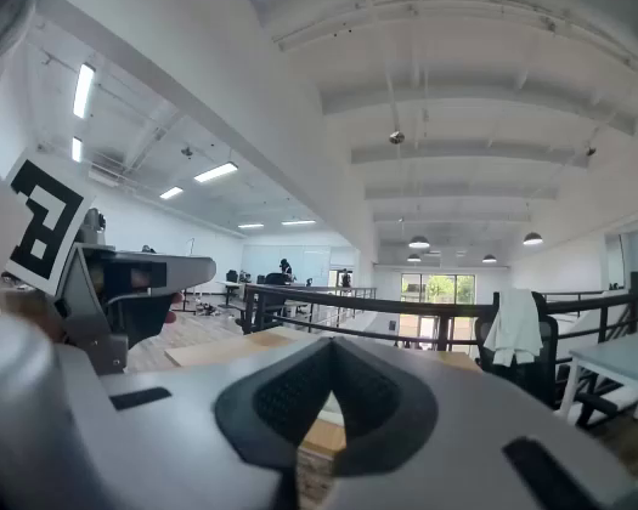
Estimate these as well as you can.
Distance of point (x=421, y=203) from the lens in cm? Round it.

434

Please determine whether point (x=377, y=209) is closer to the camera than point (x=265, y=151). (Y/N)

N

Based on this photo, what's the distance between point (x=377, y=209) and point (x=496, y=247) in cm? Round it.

431

